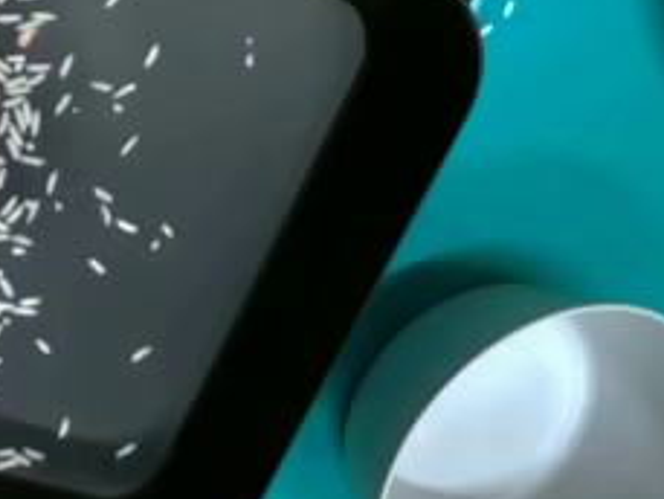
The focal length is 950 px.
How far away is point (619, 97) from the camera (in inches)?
12.60

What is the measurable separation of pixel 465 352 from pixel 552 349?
6.9 centimetres

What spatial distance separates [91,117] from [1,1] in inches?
1.50

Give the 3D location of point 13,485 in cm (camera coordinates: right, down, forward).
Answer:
(-9.5, 7.1, 27.0)

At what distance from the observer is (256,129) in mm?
267

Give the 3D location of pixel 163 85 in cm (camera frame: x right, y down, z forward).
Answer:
(-4.6, -4.4, 25.0)

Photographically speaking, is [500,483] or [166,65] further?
[500,483]

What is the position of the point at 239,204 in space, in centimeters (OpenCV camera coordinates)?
(-2.8, -1.3, 27.3)

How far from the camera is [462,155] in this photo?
30.2 cm

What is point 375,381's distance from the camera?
0.305 meters

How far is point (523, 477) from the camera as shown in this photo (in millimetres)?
357

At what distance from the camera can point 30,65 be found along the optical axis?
0.231 meters

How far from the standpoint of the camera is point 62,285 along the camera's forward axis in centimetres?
25.7

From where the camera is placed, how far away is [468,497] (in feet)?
1.151

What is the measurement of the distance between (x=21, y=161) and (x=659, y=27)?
0.671 feet

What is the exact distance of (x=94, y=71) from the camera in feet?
0.785

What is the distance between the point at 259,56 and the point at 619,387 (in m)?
0.172

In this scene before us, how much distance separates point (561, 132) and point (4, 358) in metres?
0.187

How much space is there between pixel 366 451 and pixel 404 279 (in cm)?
5.5
